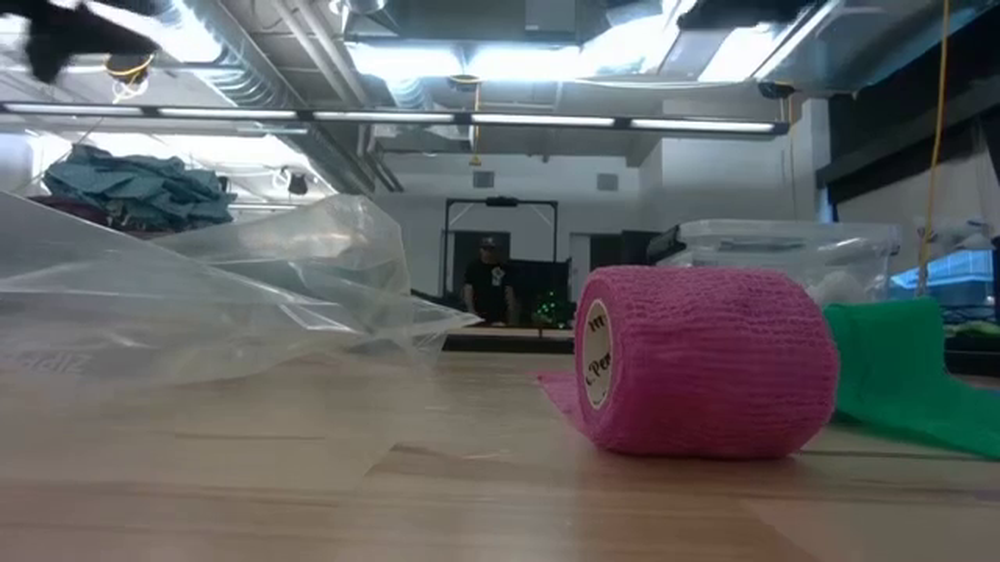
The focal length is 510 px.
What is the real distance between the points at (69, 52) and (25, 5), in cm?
4.0
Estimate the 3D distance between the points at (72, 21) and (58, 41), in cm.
2.4
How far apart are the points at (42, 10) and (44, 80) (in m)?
0.063
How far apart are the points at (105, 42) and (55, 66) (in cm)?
5.6
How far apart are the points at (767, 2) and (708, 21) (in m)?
0.047
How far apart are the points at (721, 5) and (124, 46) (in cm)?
51.5
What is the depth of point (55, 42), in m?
0.422
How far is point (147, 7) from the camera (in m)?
0.416
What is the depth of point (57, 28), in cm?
42.6
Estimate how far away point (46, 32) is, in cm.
42.4
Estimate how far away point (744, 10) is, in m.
0.433
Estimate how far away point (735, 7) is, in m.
0.437
